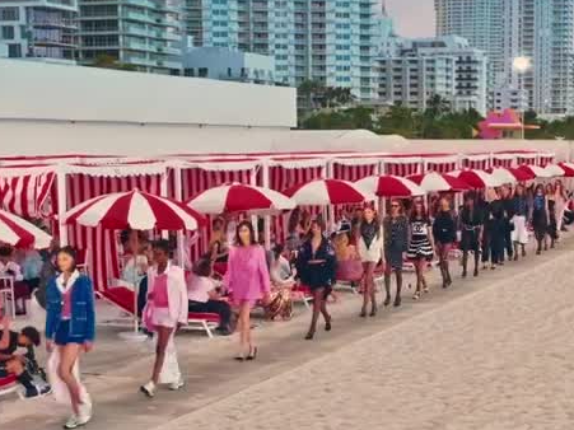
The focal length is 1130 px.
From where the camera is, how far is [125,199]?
13479mm

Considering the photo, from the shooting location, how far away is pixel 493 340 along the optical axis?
43.9 ft

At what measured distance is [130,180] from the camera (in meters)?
18.1

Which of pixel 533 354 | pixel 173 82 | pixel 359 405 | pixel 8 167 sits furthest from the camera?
pixel 173 82

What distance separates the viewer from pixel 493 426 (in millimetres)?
9135

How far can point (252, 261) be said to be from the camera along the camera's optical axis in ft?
40.8

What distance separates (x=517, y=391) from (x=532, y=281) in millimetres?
9090

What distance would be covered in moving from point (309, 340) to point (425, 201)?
12726mm

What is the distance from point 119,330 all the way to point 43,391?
394 cm

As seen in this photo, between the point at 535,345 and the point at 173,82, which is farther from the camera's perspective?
the point at 173,82

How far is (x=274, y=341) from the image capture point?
14.1 meters

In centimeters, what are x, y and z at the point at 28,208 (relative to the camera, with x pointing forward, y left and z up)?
(1642, 353, 7)

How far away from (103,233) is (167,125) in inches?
1208

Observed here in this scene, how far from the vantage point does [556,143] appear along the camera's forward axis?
48.2 meters

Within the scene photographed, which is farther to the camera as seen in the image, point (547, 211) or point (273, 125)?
point (273, 125)

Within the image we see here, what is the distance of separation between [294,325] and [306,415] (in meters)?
5.58

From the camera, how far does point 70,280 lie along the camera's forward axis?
941 centimetres

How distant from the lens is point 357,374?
38.2 feet

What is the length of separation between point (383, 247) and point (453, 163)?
9.44 metres

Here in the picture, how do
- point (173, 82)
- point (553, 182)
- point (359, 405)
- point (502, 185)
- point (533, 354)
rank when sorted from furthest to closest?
point (173, 82) > point (553, 182) > point (502, 185) > point (533, 354) > point (359, 405)

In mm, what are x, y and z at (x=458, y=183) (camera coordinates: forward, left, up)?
(22417, -3419, 632)

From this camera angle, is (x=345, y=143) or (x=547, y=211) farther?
(x=345, y=143)

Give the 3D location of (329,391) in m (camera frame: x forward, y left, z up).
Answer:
(10.90, -0.40, -1.70)
